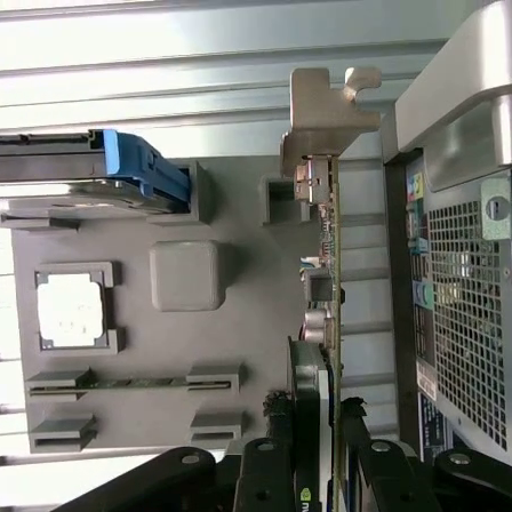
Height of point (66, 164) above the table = 6 inches
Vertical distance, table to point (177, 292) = 6 inches
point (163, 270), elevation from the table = 6 inches
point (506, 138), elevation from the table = 6 inches
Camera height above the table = 13 inches
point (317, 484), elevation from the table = 8 inches
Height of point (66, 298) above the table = 1 inch
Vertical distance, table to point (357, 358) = 0 inches
